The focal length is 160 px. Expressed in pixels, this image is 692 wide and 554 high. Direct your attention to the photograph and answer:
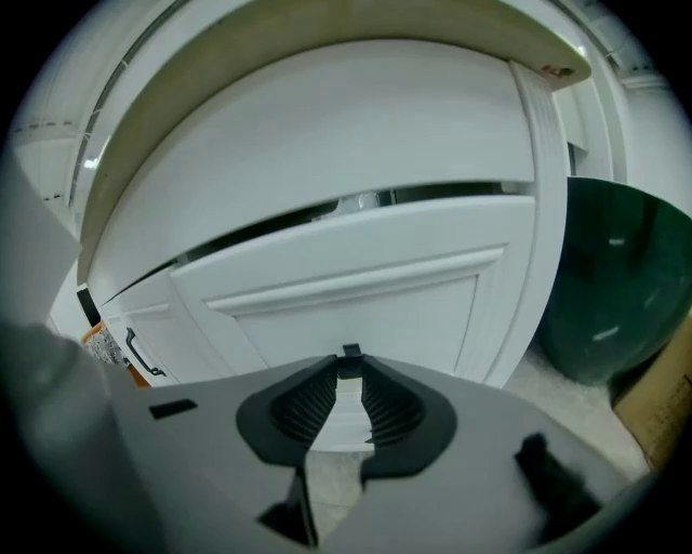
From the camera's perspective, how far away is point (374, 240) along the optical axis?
8.3 cm

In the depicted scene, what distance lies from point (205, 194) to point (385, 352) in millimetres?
186

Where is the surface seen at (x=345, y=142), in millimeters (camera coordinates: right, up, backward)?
(-1, 68, -70)

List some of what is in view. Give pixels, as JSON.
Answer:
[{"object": "small black drawer handle", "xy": [349, 352]}]

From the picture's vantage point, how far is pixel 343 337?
12.6cm

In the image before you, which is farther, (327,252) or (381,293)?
(381,293)

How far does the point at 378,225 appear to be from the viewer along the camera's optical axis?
0.080m

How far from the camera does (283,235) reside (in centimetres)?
8.5

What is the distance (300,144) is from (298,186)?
0.023 metres

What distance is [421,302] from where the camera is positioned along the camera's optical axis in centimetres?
11.9

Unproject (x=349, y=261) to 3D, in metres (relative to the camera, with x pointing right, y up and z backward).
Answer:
(0.001, 0.008, -0.089)

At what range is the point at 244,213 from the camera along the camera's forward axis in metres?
0.086

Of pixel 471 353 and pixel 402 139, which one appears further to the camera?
pixel 471 353

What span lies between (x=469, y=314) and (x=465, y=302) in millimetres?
15

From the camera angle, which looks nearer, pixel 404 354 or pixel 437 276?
pixel 437 276

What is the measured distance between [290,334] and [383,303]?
0.079 meters

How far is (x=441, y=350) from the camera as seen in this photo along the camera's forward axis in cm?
13.5

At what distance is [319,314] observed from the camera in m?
0.121
